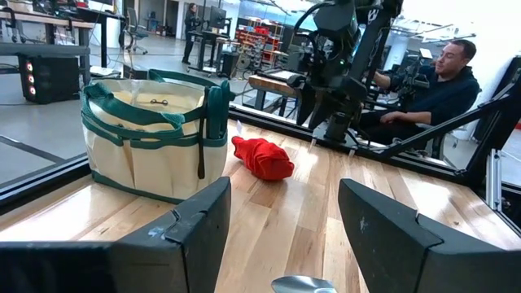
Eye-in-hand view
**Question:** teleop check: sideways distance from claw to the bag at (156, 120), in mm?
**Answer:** It comes to 134 mm to the left.

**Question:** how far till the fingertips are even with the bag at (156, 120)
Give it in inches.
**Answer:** About 7.9 in along the axis.

